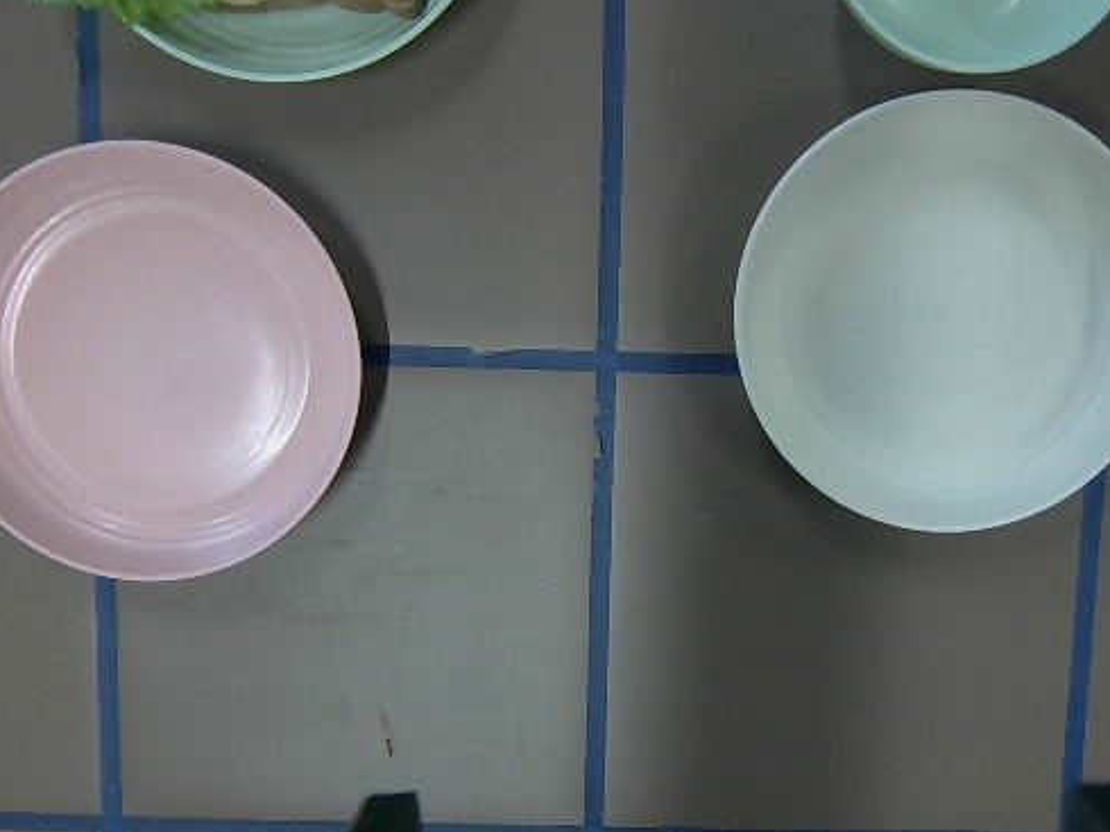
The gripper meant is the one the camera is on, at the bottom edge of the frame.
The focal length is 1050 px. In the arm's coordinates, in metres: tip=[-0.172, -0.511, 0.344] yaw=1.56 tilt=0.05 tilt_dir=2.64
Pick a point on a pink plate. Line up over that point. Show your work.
Pink plate: at (141, 359)
Where the gripper would land: (669, 500)
Gap right in the picture ~ -0.251 m
Gap up in the picture ~ 0.073 m
Picture right, in the arm's axes = (cos(yaw), sin(yaw)) = (cos(1.56), sin(1.56)) = (0.011, 1.000)
Picture up, in the arm's axes = (-sin(yaw), cos(yaw)) = (-1.000, 0.011)
Move = gap right * picture right + gap up * picture up = -0.251 * (0.011, 1.000) + 0.073 * (-1.000, 0.011) = (-0.076, -0.250) m
Target = tip + move = (-0.172, -0.511) + (-0.076, -0.250) = (-0.248, -0.761) m
Distance to move = sqrt((-0.076)**2 + (-0.250)**2) = 0.261 m
Lined up already (within 0.02 m)? 0.261 >= 0.02, so no
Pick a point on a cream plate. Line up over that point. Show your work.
Cream plate: at (957, 311)
Where the gripper would land: (669, 500)
Gap right in the picture ~ 0.137 m
Gap up in the picture ~ 0.088 m
Picture right, in the arm's axes = (cos(yaw), sin(yaw)) = (cos(1.56), sin(1.56)) = (0.011, 1.000)
Picture up, in the arm's axes = (-sin(yaw), cos(yaw)) = (-1.000, 0.011)
Move = gap right * picture right + gap up * picture up = 0.137 * (0.011, 1.000) + 0.088 * (-1.000, 0.011) = (-0.086, 0.138) m
Target = tip + move = (-0.172, -0.511) + (-0.086, 0.138) = (-0.258, -0.373) m
Distance to move = sqrt((-0.086)**2 + 0.138**2) = 0.163 m
Lined up already (within 0.02 m)? 0.163 >= 0.02, so no
